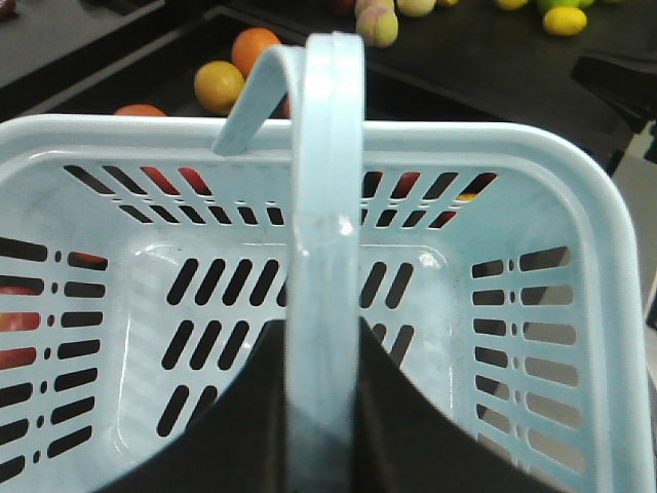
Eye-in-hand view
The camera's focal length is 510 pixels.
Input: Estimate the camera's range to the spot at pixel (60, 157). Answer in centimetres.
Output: approx. 21.8 centimetres
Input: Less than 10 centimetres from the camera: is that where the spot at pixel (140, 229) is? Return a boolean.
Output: false
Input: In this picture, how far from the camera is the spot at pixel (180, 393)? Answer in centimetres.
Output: approx. 32.3 centimetres
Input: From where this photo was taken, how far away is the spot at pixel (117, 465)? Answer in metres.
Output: approx. 0.305 metres
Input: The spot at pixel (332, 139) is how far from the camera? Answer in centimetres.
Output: approx. 9.6 centimetres
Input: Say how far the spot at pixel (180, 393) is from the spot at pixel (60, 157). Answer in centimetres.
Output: approx. 17.2 centimetres
